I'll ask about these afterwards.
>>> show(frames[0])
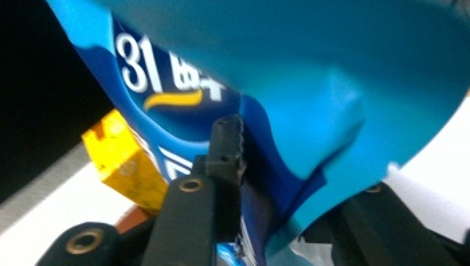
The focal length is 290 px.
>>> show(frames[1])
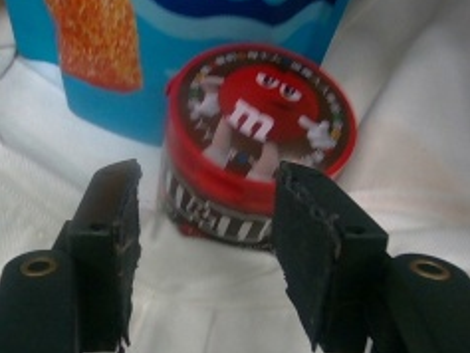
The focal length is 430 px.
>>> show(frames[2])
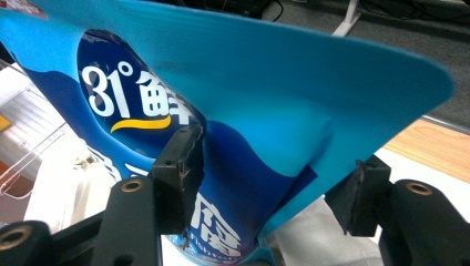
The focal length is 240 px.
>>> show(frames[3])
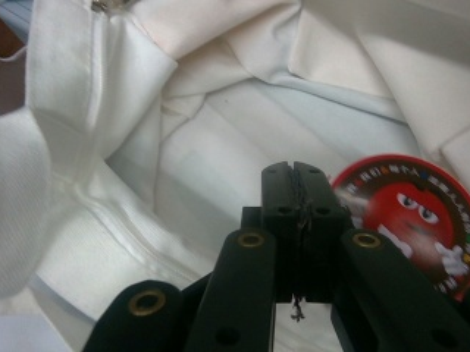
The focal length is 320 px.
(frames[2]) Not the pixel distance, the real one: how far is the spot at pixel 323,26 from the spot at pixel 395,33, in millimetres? From the spot at pixel 323,26 to the spot at pixel 395,33 it is 405 millimetres.
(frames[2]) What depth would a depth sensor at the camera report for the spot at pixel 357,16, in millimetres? The estimated depth of the spot at pixel 357,16 from the camera is 1500 millimetres.
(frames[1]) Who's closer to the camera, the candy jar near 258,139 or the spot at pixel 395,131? Between the candy jar near 258,139 and the spot at pixel 395,131, the one more in the foreground is the candy jar near 258,139.
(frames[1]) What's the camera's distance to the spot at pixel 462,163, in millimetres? The range from the camera to the spot at pixel 462,163 is 167 millimetres.
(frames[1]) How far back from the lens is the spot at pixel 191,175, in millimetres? The z-distance from the camera to the spot at pixel 191,175 is 140 millimetres.
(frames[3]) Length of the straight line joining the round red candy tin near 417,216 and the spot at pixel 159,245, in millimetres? Straight-line distance, the round red candy tin near 417,216 to the spot at pixel 159,245: 99 millimetres.
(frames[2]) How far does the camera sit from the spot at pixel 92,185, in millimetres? Seen from the camera, the spot at pixel 92,185 lies at a depth of 245 millimetres.
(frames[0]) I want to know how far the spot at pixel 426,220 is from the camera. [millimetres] The estimated depth of the spot at pixel 426,220 from the camera is 230 millimetres.
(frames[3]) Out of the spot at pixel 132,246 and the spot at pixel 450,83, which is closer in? Depth-wise, of the spot at pixel 132,246 and the spot at pixel 450,83, the nearer is the spot at pixel 132,246.
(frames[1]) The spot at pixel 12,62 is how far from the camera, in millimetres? From where the picture was taken, the spot at pixel 12,62 is about 229 millimetres away.
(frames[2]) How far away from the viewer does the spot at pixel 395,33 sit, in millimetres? The distance from the camera to the spot at pixel 395,33 is 1414 millimetres.
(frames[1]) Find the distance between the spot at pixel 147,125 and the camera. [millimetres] The spot at pixel 147,125 appears at a camera distance of 208 millimetres.
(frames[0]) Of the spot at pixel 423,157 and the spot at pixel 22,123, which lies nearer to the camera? Looking at the spot at pixel 423,157 and the spot at pixel 22,123, the camera sits closer to the spot at pixel 423,157.
